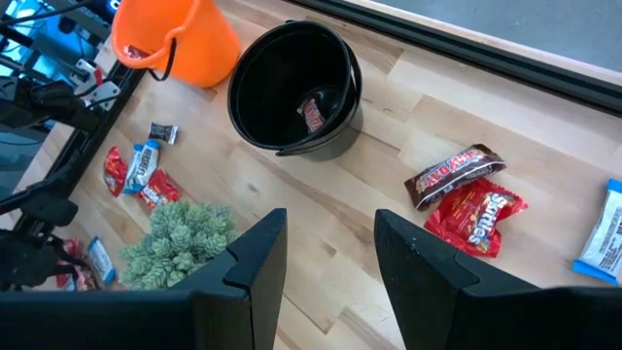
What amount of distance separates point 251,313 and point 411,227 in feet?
0.16

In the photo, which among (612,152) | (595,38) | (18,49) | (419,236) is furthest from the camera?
(18,49)

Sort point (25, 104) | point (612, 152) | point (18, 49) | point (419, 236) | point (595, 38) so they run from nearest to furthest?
point (419, 236) → point (612, 152) → point (25, 104) → point (595, 38) → point (18, 49)

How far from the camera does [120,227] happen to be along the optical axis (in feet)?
1.81

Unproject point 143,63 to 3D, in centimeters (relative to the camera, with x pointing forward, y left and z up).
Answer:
(41.5, 21.9, 14.4)

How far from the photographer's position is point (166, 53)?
40.2 cm

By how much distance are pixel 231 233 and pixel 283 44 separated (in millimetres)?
227

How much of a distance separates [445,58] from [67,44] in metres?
2.94

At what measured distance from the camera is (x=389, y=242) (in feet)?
0.30

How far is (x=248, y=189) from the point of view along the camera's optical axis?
46.1 centimetres

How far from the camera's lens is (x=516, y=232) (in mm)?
315

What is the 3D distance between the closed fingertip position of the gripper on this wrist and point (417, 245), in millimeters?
37

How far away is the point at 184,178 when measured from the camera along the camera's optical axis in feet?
1.70

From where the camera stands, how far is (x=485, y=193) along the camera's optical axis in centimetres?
32.4

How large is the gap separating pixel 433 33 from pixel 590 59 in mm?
1037

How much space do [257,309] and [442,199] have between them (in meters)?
0.32

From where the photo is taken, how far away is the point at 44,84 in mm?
530

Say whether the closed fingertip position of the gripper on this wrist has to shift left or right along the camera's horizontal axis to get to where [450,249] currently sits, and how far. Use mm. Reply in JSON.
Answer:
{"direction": "right", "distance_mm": 23}

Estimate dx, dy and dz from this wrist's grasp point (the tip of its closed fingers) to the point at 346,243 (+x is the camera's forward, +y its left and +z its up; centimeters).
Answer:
(27.5, -3.5, -6.8)

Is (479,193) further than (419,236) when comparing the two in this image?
Yes

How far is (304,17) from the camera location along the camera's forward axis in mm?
490

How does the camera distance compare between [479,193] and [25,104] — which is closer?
[479,193]

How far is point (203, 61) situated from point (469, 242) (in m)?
0.42

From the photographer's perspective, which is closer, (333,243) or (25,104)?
(333,243)

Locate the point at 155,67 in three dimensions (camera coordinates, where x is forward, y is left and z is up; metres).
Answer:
(0.427, 0.209, 0.143)

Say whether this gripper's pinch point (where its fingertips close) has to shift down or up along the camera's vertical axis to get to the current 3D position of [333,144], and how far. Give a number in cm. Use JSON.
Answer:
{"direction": "up", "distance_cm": 5.6}

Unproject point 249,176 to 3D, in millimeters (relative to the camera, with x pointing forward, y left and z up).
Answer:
(466, 88, -6)
